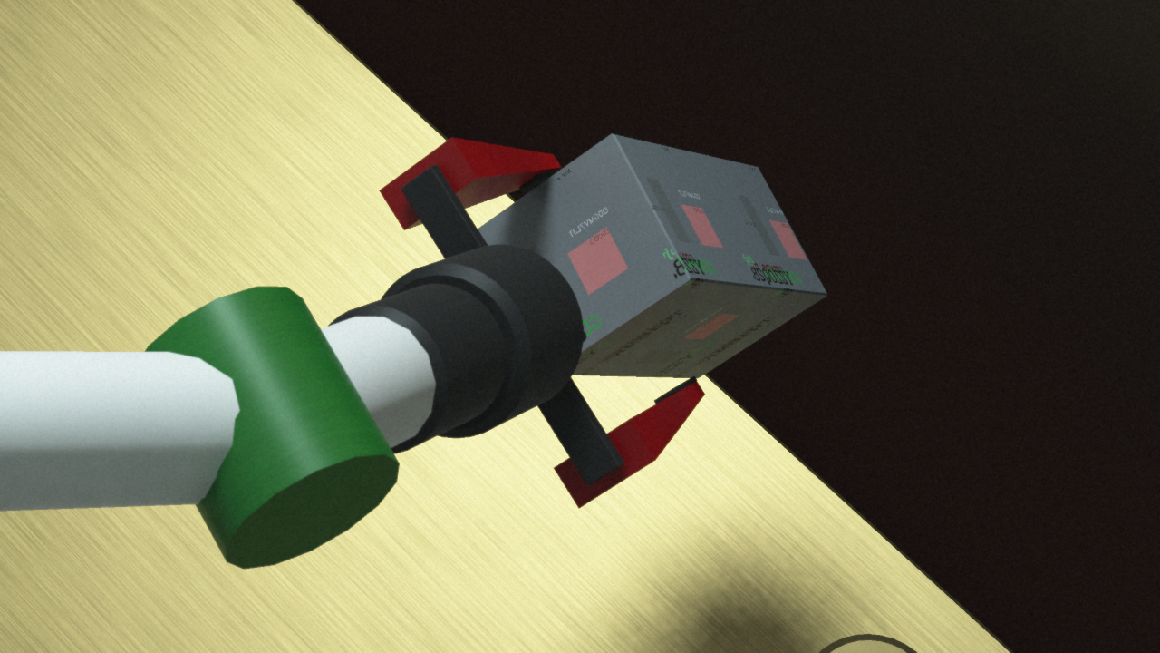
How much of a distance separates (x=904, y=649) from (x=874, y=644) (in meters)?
0.014

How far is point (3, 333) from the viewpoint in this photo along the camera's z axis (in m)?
1.261

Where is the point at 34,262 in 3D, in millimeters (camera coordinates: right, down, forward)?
(-302, -35, 1276)

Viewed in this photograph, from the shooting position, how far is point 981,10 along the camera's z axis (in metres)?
1.143

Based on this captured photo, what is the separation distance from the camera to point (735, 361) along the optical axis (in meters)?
1.891

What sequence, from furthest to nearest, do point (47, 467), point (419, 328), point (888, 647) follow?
point (888, 647)
point (419, 328)
point (47, 467)

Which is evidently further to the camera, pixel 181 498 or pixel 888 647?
pixel 888 647

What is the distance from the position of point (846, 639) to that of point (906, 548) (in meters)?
0.864

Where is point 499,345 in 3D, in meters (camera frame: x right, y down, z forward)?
(-0.026, 0.006, 0.756)

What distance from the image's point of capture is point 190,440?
2.048ft

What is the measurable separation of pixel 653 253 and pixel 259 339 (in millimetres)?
279

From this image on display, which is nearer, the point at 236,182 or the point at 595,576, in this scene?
the point at 595,576

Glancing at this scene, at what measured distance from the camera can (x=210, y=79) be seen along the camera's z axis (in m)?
1.314

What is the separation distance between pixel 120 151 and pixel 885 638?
20.85 inches

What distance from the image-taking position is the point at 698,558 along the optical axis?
118.9 cm

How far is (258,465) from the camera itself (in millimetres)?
626

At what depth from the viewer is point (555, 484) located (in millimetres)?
1209

